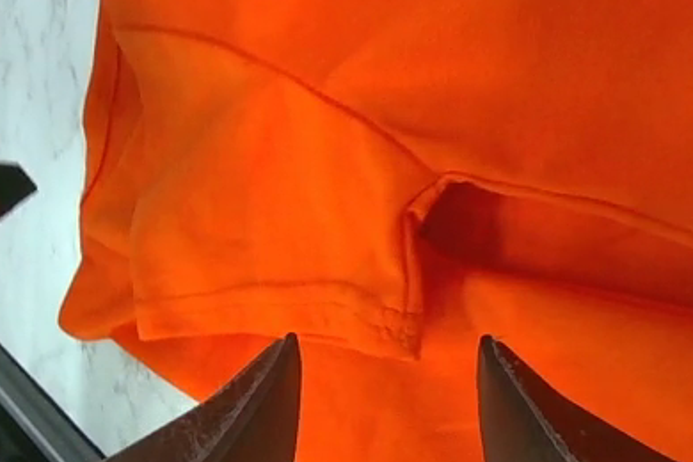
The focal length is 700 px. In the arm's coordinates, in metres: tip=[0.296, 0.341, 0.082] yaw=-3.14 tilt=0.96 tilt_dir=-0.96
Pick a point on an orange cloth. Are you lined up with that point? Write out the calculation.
Orange cloth: at (610, 105)
Where the gripper would land if lowered straight down: (513, 318)
Offset right in the image ≈ 0.028 m
Offset up in the image ≈ 0.055 m
Image right, in the arm's axes = (cos(yaw), sin(yaw)) = (cos(-3.14), sin(-3.14)) = (-1.000, -0.002)
Image up, in the arm's axes = (-sin(yaw), cos(yaw)) = (0.002, -1.000)
Move = offset right × image right + offset up × image up = 0.028 × (-1.000, -0.002) + 0.055 × (0.002, -1.000) = (-0.028, -0.055) m
Target = tip + move = (0.296, 0.341) + (-0.028, -0.055) = (0.268, 0.286) m
Length of the move = √((-0.028)² + (-0.055)²) = 0.062 m
Lined up (within 0.02 m)? 0.062 ≥ 0.02, so no
